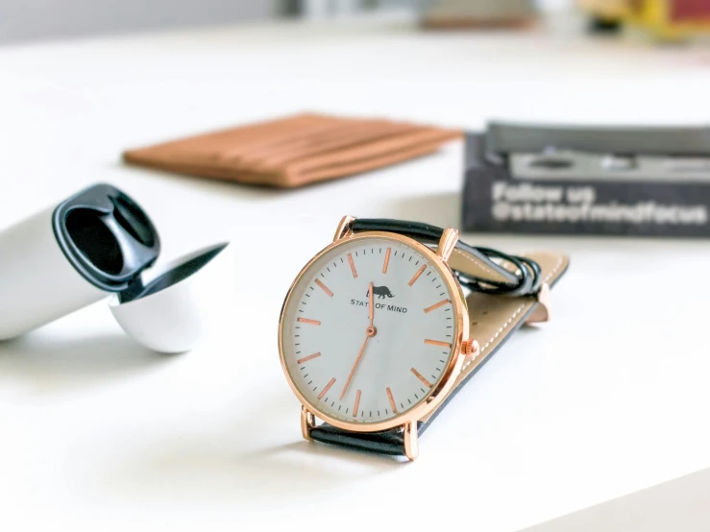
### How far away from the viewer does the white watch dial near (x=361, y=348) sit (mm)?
268mm.

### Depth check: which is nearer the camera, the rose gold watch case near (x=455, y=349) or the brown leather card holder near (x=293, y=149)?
The rose gold watch case.

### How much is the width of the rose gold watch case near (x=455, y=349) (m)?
0.038m.

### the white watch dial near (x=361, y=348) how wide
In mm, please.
37mm.

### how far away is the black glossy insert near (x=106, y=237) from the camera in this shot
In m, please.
0.314m.

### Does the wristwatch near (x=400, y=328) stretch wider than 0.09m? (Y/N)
N.

